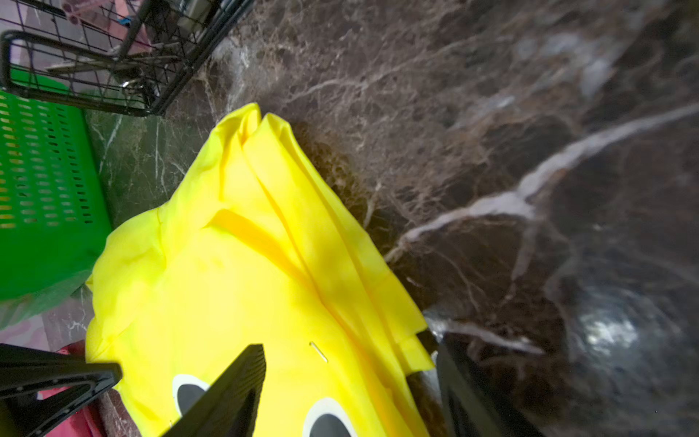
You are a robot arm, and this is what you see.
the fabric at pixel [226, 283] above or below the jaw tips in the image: above
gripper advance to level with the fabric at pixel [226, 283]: 4.3 cm
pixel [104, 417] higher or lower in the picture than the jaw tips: lower
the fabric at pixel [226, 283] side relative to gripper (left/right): left
